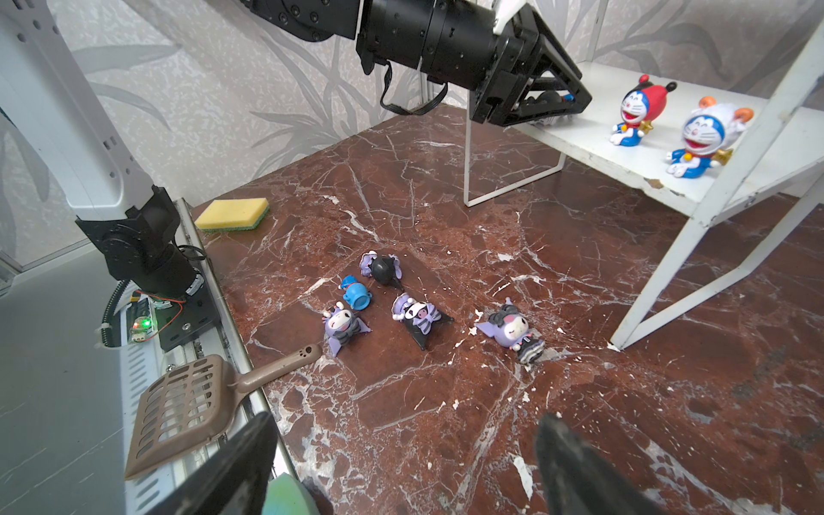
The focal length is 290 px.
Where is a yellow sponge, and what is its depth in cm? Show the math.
Pixel: (231, 214)
Edges: (199, 216), (267, 213)
Size in pixels = √((267 - 199)² + (216 - 213)²) = 68 px
True size ≈ 12.8 cm
Depth = focal length · true size / size in pixels = 290 · 12.8 / 68 = 54.6 cm
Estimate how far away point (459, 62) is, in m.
0.247
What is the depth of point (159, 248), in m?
0.359
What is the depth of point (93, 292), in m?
0.470
